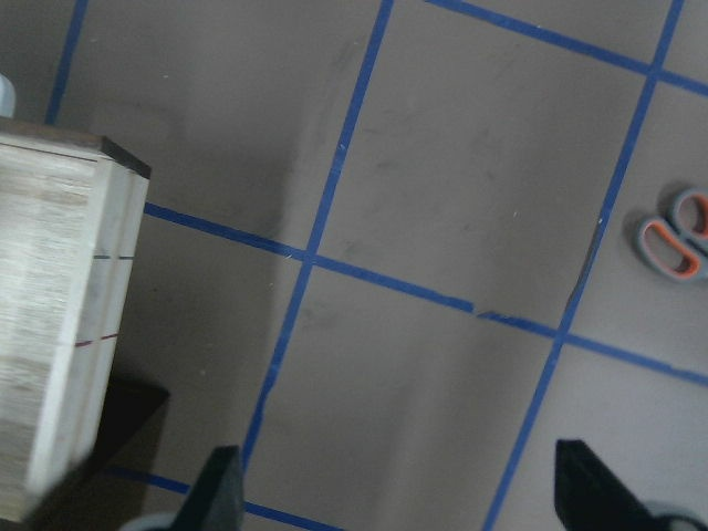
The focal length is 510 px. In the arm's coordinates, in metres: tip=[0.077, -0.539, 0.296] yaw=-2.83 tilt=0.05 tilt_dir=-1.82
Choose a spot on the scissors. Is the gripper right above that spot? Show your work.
Scissors: pixel (684, 237)
Spot straight below the gripper: (363, 312)
Offset right in the picture ≈ 0.284 m
Offset up in the picture ≈ 0.059 m
Picture right, in the arm's axes = (cos(yaw), sin(yaw)) = (cos(-2.83), sin(-2.83)) = (-0.952, -0.307)
Picture up, in the arm's axes = (-sin(yaw), cos(yaw)) = (0.307, -0.952)
Move = offset right × picture right + offset up × picture up = 0.284 × (-0.952, -0.307) + 0.059 × (0.307, -0.952) = (-0.252, -0.143) m
Target = tip + move = (0.077, -0.539) + (-0.252, -0.143) = (-0.175, -0.682) m
Length of the move = √((-0.252)² + (-0.143)²) = 0.290 m
Lined up (within 0.02 m)? 0.290 ≥ 0.02, so no
